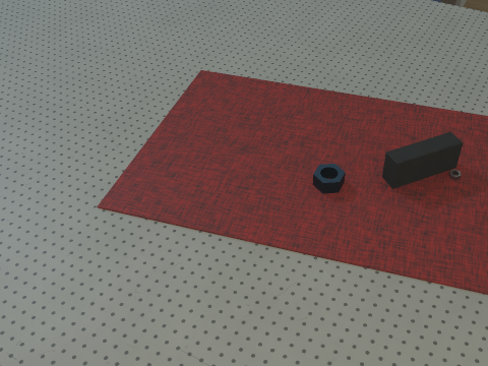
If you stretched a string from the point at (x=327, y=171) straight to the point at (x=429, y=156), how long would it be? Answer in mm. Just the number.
93
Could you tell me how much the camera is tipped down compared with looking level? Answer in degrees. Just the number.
43
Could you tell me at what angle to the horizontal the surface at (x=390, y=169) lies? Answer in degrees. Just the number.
89
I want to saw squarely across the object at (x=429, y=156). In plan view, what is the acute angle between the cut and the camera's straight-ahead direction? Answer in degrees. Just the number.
22
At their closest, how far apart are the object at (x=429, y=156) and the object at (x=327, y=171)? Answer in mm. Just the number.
37
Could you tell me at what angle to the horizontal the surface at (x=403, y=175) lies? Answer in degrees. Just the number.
90
